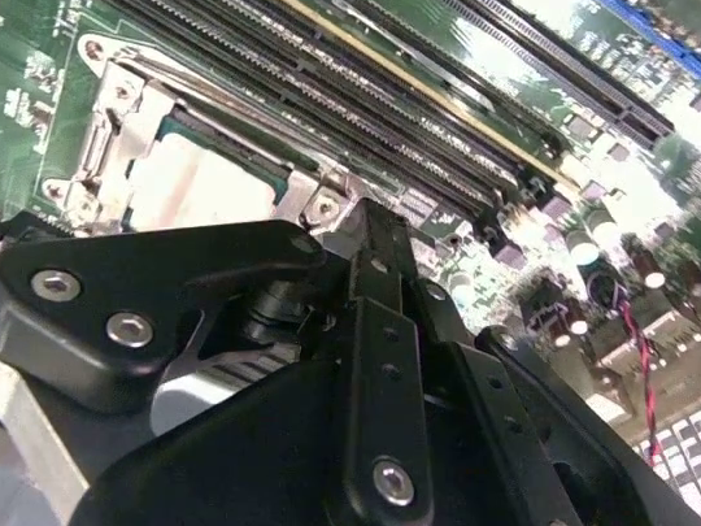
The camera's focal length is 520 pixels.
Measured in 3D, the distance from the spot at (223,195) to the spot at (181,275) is 8.6 cm.
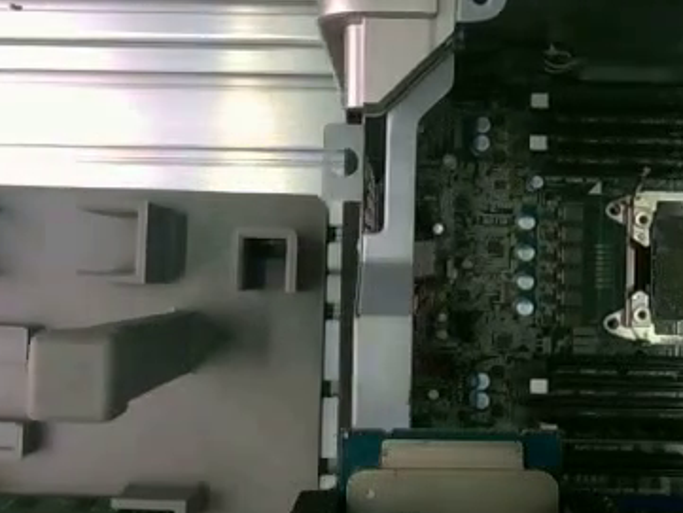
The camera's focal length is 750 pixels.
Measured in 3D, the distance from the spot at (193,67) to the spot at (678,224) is 26.0 cm.
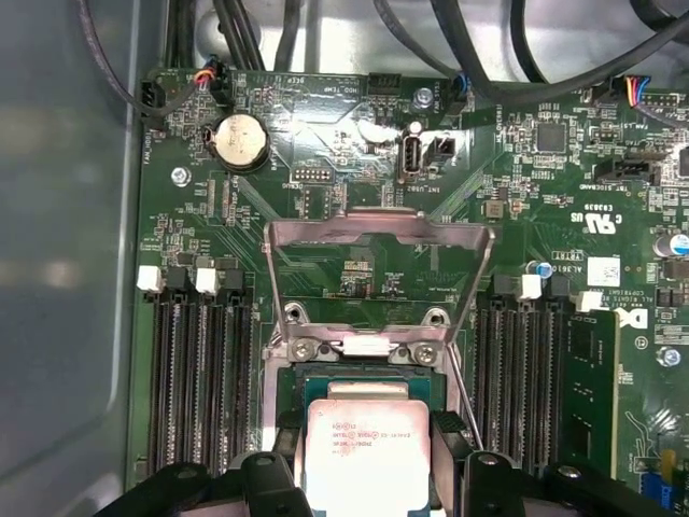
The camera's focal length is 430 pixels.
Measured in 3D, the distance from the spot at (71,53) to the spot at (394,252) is 12.6 cm.
